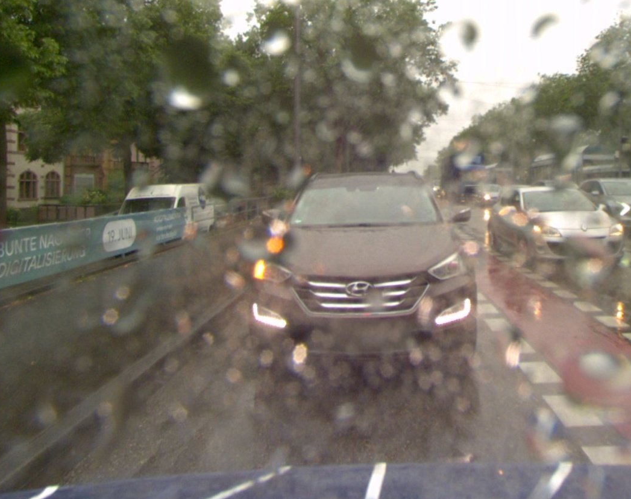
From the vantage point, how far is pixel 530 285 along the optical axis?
28.2 feet

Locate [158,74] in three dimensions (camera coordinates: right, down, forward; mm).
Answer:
(-7883, -9061, 28668)

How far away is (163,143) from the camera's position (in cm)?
2915

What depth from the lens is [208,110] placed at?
32054 mm

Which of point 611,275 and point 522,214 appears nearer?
point 611,275

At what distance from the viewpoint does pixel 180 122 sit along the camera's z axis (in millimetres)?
29574

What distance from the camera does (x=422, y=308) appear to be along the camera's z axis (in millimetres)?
3979

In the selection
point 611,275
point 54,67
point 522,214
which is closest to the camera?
point 611,275

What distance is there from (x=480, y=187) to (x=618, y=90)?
85.6 feet

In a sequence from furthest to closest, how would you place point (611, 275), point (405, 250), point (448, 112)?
point (448, 112) > point (611, 275) > point (405, 250)

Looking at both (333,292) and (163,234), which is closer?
(333,292)

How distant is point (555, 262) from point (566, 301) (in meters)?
1.76

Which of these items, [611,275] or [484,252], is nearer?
[611,275]

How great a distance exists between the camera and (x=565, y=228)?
9.00m

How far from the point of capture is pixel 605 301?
7235 millimetres

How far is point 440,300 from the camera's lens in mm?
4246

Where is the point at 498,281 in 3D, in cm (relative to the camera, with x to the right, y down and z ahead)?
(310, 53, 898)

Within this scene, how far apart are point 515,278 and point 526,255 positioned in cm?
46

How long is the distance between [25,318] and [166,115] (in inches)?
921

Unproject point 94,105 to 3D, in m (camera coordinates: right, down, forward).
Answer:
(-7.70, -5.19, 20.20)

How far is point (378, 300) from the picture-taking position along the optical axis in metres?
3.92

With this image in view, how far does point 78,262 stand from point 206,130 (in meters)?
30.3

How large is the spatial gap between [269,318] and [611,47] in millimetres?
66151
